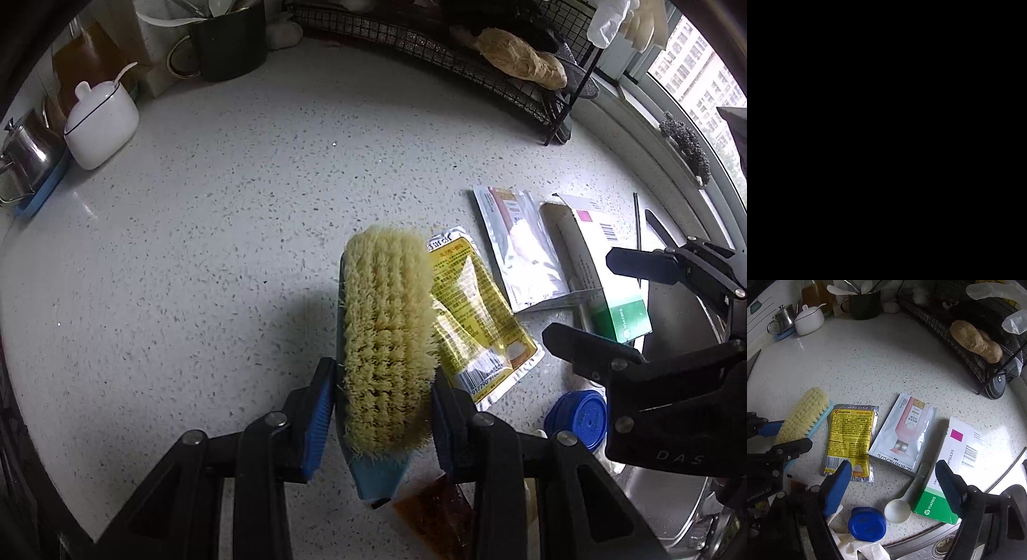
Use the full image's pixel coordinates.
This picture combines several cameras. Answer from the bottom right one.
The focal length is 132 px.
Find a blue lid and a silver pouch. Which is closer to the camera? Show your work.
Blue lid: at (867, 524), depth ≈ 11.1 cm
Silver pouch: at (906, 433), depth ≈ 17.0 cm
Compare the depths: 11.1 < 17.0
Closer to the camera: blue lid
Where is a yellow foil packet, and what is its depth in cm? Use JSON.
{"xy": [850, 439], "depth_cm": 15.6}
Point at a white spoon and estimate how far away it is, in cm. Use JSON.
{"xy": [899, 509], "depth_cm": 13.4}
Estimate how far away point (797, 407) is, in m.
0.12
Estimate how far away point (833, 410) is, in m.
0.17
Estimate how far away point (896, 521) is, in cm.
12.9
